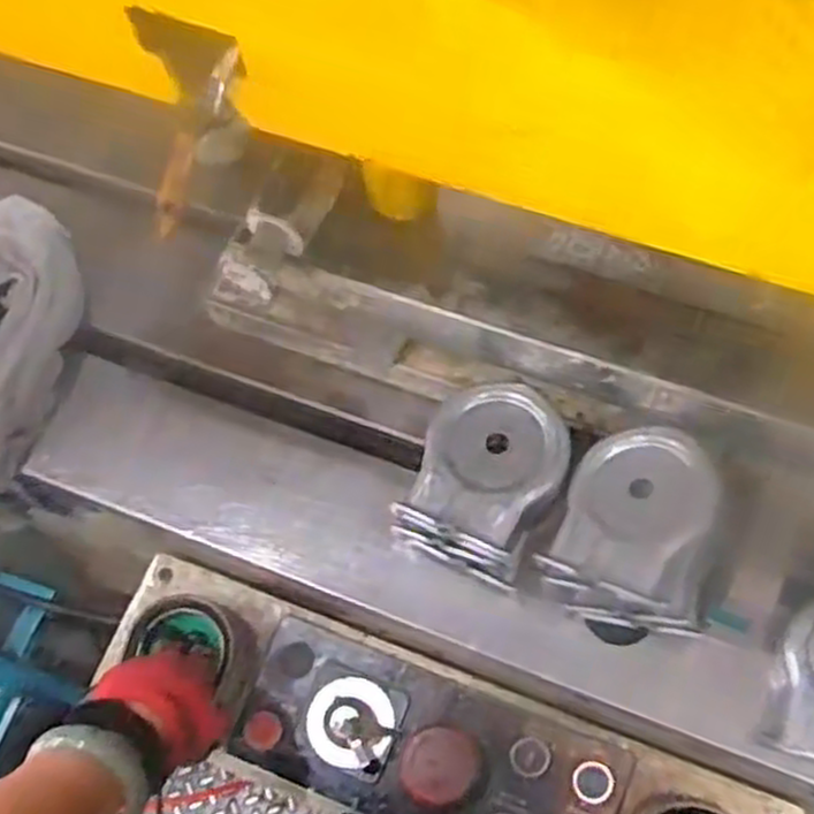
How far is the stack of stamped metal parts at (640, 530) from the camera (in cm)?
60.8
